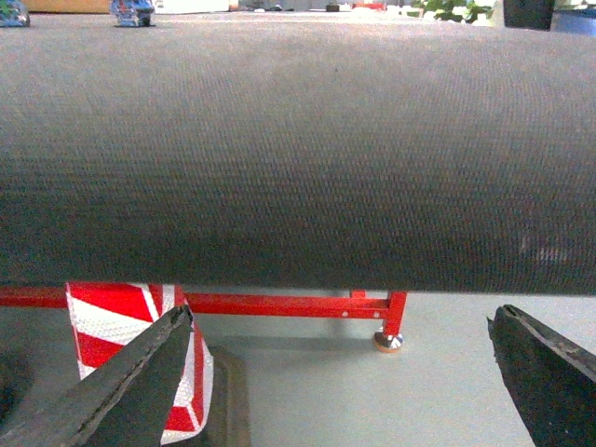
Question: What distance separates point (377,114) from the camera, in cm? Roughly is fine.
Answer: 14 centimeters

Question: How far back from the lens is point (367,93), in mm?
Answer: 158 millimeters

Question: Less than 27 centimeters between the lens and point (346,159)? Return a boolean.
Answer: true

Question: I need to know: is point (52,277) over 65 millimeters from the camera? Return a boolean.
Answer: true

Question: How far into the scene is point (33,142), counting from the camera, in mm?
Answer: 136 millimeters

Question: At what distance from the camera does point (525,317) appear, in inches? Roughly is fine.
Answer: 4 inches

